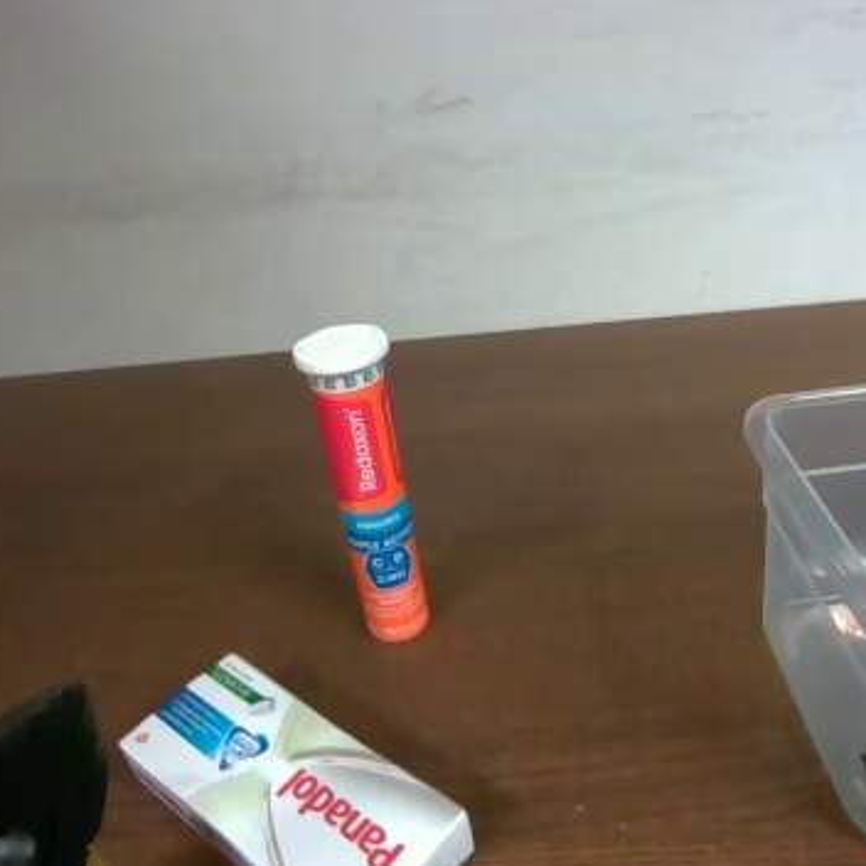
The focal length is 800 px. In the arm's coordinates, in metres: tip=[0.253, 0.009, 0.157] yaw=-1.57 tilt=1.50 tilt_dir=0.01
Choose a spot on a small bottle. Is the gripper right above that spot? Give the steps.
Small bottle: pixel (338, 353)
Spot straight below the gripper: below the image
Gap right in the image ≈ -0.058 m
Gap up in the image ≈ 0.191 m
Image right, in the arm's axes = (cos(yaw), sin(yaw)) = (cos(-1.57), sin(-1.57)) = (0.001, -1.000)
Image up, in the arm's axes = (-sin(yaw), cos(yaw)) = (1.000, 0.001)
Move = gap right × image right + gap up × image up = -0.058 × (0.001, -1.000) + 0.191 × (1.000, 0.001) = (0.191, 0.058) m
New position = tip + move = (0.253, 0.009) + (0.191, 0.058) = (0.444, 0.067) m
Distance to move = √(0.191² + 0.058²) = 0.200 m
Lined up (within 0.02 m)? 0.200 ≥ 0.02, so no
